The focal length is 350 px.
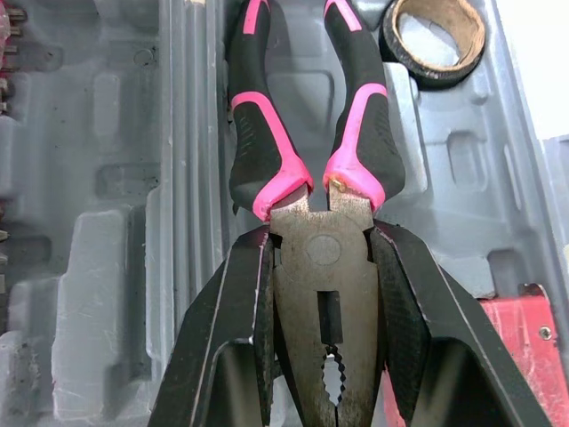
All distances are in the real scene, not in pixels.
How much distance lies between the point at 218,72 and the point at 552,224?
0.420 ft

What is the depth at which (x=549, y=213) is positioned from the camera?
0.12 meters

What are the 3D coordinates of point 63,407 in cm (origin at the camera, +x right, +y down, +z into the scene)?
(-6.6, 5.8, 10.3)

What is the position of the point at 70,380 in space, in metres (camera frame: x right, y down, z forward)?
(-0.064, 0.050, 0.103)

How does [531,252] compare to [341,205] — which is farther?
[531,252]

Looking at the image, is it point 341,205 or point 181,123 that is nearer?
point 341,205

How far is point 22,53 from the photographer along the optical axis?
129mm

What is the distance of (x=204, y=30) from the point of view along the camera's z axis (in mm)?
123

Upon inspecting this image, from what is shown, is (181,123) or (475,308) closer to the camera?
(475,308)

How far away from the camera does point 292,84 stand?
5.13 inches

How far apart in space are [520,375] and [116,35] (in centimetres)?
15.7

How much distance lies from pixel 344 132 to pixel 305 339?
0.06 meters

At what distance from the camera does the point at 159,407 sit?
0.165 feet

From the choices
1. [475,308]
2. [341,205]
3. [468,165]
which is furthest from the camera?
[468,165]

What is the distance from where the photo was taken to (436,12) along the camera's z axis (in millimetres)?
143

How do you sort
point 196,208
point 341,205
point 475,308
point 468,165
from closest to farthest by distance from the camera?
point 475,308, point 341,205, point 196,208, point 468,165

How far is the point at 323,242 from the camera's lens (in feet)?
0.28

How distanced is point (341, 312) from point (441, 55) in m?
0.12

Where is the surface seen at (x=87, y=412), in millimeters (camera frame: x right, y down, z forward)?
(-59, 60, 103)

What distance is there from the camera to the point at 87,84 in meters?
0.13

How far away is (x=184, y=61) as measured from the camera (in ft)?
0.39

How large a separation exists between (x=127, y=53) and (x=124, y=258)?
78mm

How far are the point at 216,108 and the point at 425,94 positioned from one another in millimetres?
81
